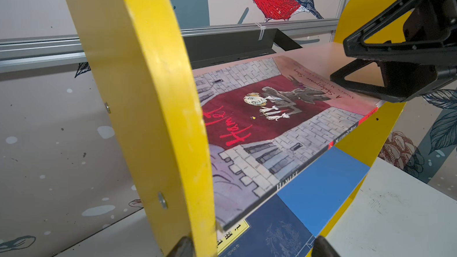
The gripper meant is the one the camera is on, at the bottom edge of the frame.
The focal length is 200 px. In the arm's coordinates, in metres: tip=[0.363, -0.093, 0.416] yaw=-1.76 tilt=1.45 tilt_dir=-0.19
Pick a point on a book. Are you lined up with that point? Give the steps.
Book: at (276, 112)
Where the gripper would land if lowered vertically: below the image
Offset right in the image ≈ 0.023 m
Offset up in the image ≈ 0.099 m
Image right, in the arm's axes = (cos(yaw), sin(yaw)) = (cos(-1.76), sin(-1.76)) = (-0.188, -0.982)
Image up, in the arm's axes = (-sin(yaw), cos(yaw)) = (0.982, -0.188)
Move = offset right × image right + offset up × image up = 0.023 × (-0.188, -0.982) + 0.099 × (0.982, -0.188) = (0.093, -0.041) m
Goal = tip + move = (0.363, -0.093) + (0.093, -0.041) = (0.456, -0.134) m
Distance to move = √(0.093² + (-0.041)²) = 0.102 m
Lined up (within 0.02 m)? 0.102 ≥ 0.02, so no
